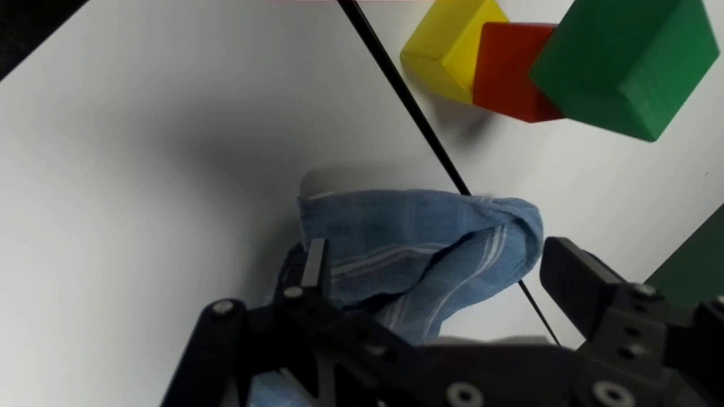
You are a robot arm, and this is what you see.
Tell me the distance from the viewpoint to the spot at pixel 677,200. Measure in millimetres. 582 mm from the camera.
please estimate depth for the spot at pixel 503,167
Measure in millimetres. About 380 mm.
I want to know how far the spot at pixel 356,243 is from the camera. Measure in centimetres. The spot at pixel 356,243 sits about 29.7 cm away.
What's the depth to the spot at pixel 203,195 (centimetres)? It's about 26.8 cm away.
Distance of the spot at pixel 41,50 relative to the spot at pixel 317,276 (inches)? About 7.5 in, straight-line.
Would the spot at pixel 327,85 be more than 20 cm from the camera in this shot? Yes.
